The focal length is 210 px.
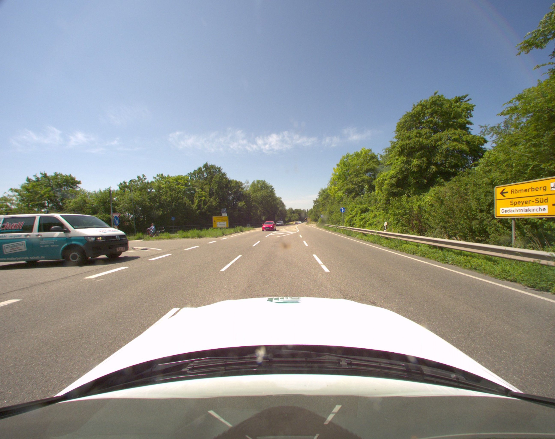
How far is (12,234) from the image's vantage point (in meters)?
7.35

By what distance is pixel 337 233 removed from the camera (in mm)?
22352

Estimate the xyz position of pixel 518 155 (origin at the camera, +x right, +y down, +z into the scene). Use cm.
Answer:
(932, -245, 817)

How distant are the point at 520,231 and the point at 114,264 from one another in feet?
44.6

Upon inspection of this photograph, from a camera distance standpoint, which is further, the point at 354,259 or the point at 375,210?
the point at 375,210

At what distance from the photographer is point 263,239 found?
15923mm

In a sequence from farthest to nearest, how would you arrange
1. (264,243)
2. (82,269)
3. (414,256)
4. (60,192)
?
(60,192)
(264,243)
(414,256)
(82,269)

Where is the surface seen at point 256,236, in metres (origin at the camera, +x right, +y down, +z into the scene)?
(-2.37, 1.68, 19.61)

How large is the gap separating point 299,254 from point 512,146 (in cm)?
880

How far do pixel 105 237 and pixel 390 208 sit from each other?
61.1ft

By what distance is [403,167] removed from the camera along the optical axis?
15.2 meters

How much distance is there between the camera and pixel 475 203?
899cm

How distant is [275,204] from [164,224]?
46.6 metres

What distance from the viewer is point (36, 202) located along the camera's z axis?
30137 millimetres

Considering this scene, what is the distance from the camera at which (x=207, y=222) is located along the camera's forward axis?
42556 millimetres

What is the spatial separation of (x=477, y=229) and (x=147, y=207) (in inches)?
1449

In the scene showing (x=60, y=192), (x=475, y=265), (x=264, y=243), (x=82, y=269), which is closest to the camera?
(x=475, y=265)

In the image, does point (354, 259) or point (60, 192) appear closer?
point (354, 259)

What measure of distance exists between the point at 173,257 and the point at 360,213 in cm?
1921

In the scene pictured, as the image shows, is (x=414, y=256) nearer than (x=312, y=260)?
No

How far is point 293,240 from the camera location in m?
15.2

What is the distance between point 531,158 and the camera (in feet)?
23.8

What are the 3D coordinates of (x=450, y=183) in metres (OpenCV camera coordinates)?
(9.97, -2.03, 12.22)
